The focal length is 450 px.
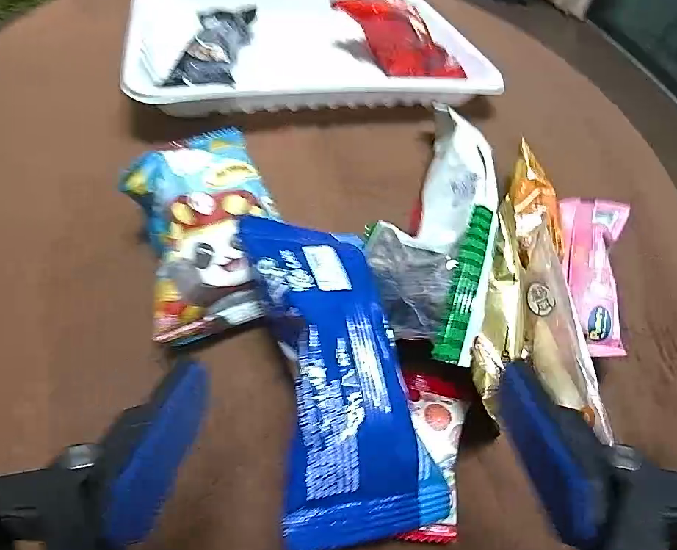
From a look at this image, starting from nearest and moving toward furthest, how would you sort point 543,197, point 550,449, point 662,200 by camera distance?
point 550,449 → point 543,197 → point 662,200

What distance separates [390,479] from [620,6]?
3262mm

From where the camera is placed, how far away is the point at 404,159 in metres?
0.331

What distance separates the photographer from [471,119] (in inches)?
15.13

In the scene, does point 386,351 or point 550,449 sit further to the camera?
point 386,351

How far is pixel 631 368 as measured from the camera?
254mm

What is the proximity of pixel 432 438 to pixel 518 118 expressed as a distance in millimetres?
337

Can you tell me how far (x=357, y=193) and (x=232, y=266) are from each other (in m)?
0.126

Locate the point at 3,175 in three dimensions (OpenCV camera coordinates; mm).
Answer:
(-247, -67, 258)

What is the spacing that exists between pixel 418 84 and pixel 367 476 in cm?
28.9

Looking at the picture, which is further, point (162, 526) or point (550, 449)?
point (162, 526)

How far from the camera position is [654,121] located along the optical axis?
167.9 centimetres

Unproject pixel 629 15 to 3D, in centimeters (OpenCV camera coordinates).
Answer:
(189.9, -167.2, 212.8)

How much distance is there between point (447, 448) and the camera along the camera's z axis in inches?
7.87

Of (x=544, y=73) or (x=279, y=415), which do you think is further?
(x=544, y=73)

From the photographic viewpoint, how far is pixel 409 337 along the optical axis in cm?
22.0

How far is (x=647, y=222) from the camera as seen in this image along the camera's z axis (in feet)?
1.169

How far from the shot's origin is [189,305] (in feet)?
0.664

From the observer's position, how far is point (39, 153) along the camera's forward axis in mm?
275

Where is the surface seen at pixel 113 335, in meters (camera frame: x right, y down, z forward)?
(-0.118, 0.033, 0.215)

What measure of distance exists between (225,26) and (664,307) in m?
0.425

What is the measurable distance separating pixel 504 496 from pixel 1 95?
0.495 meters

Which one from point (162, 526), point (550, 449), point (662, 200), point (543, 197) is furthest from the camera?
point (662, 200)
